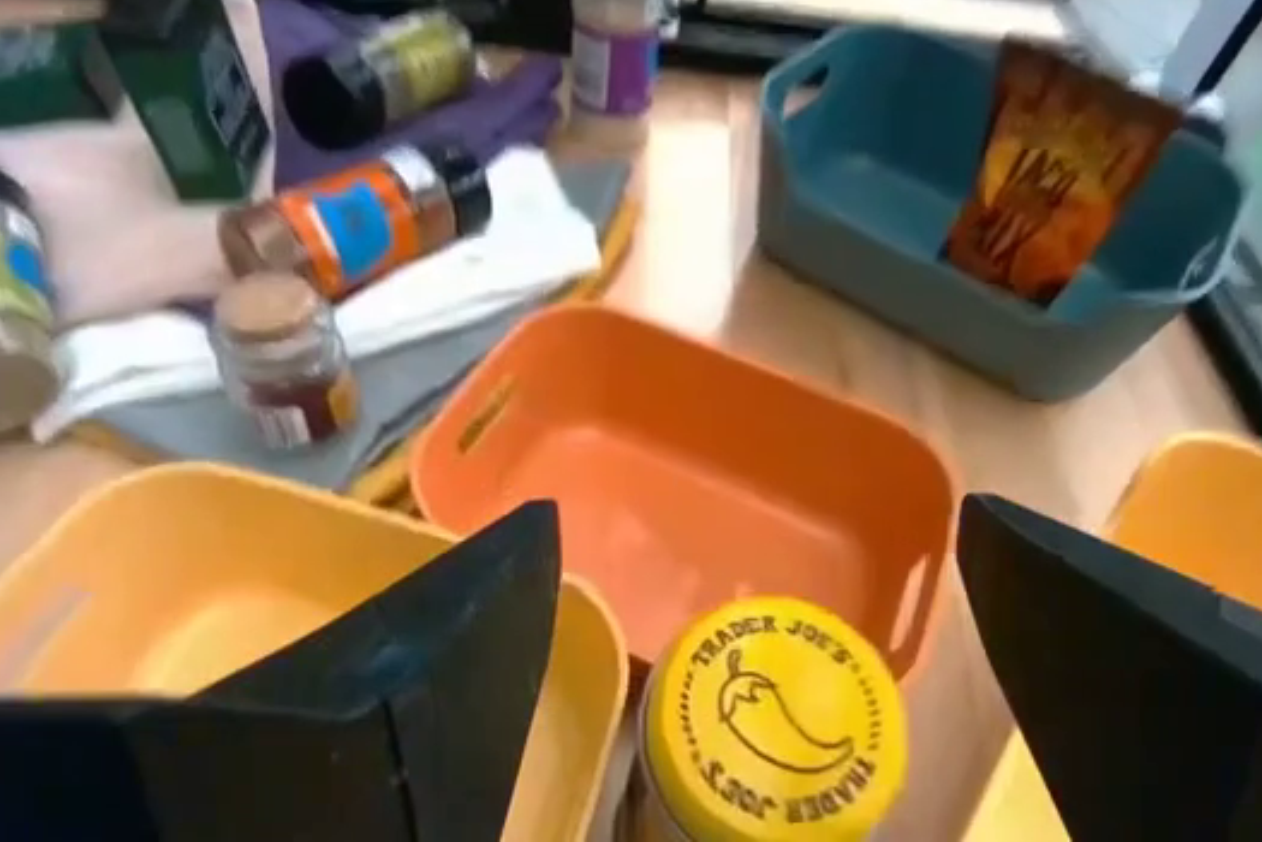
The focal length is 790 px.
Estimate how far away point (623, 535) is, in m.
0.28
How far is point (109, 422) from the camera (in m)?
0.28
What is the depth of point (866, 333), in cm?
37.7
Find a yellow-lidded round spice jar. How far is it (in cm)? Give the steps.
Location: (777, 713)
Opposite edges: (645, 718), (905, 718)
Size in pixels = 905 - 645 = 260 px
Physical size ~ 4.9 cm
Depth = focal length * physical size / size in pixels = 790 * 4.9 / 260 = 14.9 cm
